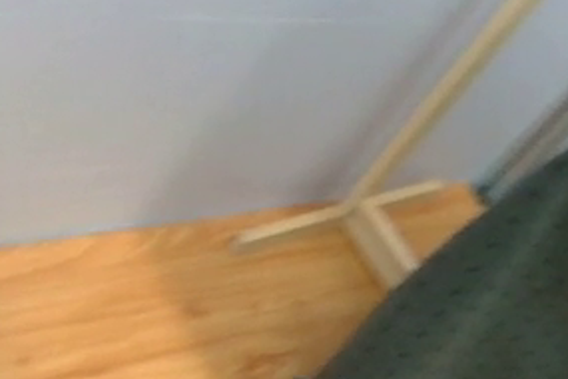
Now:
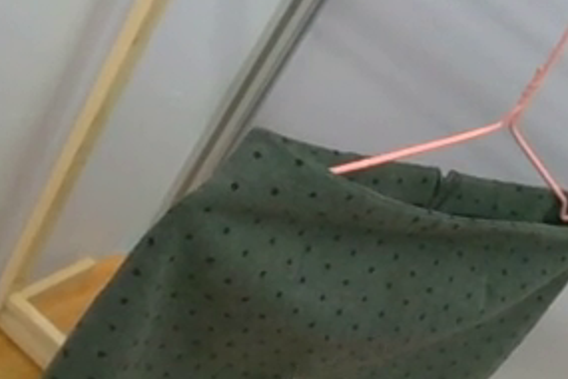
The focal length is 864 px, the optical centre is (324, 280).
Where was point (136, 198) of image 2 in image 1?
[495, 130]
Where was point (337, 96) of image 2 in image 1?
out of view
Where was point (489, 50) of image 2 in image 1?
out of view
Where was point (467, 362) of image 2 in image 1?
out of view
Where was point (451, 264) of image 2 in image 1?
out of view
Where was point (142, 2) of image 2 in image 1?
out of view
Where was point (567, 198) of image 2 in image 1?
out of view
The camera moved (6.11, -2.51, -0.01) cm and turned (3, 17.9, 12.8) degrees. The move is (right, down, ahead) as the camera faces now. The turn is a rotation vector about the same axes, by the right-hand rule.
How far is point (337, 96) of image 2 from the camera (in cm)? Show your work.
Same point in image 1: out of view, so can't triangulate
Depth by eye ≈ 86.9 cm
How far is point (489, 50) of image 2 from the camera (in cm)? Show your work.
Same point in image 1: out of view, so can't triangulate
Depth by eye ≈ 78.4 cm
